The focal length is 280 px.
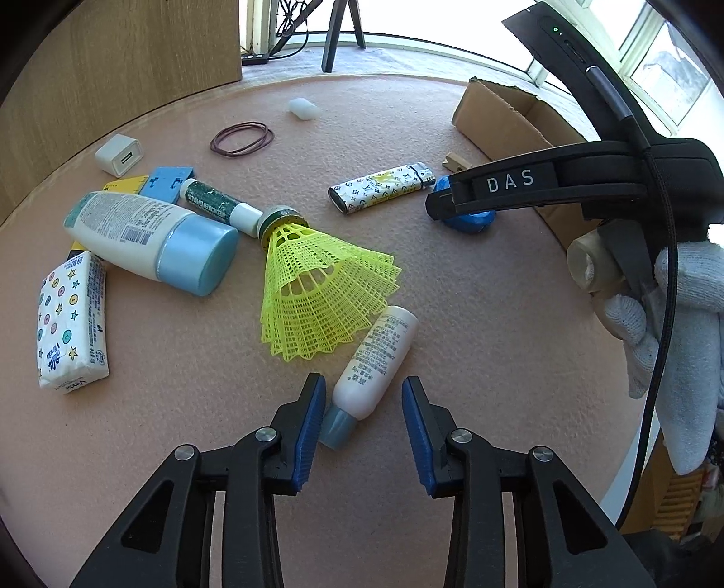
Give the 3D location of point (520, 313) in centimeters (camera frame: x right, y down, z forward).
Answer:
(10.5, 0.4, 16.8)

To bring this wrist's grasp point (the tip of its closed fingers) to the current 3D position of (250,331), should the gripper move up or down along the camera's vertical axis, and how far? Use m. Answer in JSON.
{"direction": "up", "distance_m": 0.023}

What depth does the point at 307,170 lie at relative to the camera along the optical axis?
7.13 inches

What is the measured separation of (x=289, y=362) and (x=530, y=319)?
15.6 cm

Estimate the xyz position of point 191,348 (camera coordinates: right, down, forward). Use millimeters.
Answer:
(-88, 21, 122)

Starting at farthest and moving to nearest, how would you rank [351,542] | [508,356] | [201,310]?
[508,356]
[201,310]
[351,542]

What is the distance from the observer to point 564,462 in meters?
0.13

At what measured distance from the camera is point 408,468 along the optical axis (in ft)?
0.39

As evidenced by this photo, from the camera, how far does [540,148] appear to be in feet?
0.58

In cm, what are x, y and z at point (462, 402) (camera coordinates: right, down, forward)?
(5.3, 5.1, 13.8)

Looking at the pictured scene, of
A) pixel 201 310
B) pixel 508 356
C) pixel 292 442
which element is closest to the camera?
pixel 292 442

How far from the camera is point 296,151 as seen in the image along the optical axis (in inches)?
7.40

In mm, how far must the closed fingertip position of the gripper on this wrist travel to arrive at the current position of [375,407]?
15

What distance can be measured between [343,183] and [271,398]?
13.5cm

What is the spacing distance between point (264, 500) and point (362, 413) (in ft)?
0.22

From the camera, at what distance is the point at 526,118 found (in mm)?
282

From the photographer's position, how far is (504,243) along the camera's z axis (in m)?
0.19

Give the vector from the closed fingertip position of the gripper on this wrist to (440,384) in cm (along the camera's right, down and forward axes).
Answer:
(4.1, 0.6, 0.9)

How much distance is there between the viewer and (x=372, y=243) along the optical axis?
0.17 metres

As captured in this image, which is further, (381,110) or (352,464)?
(381,110)

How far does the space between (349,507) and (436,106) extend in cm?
38.8

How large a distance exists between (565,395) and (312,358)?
0.560ft

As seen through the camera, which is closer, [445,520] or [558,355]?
[445,520]

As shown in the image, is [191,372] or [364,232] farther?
[364,232]

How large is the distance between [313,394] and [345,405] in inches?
0.78

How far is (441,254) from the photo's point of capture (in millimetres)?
172

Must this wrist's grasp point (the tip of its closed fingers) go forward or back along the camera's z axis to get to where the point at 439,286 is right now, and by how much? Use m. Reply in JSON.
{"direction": "forward", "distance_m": 0.032}
